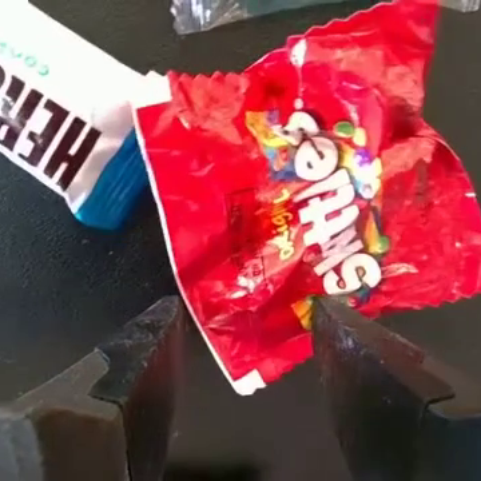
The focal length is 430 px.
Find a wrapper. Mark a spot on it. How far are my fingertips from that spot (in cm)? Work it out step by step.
Where the fingertips would meet: pixel (252, 319), depth ≈ 11.0 cm
Wrapper: pixel (311, 185), depth ≈ 9.1 cm
Ahead = object depth − fingertip depth = 9.1 − 11.0 = -1.9 cm
Right of the fingertips ≈ 1.1 cm
Down from the fingertips ≈ -3.1 cm
Distance = √(ahead² + right² + down²) = √((-1.9)² + 1.1² + (-3.1)²) = 3.8 cm
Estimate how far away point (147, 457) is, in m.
0.07
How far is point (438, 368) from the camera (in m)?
0.07
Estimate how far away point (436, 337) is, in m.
0.12
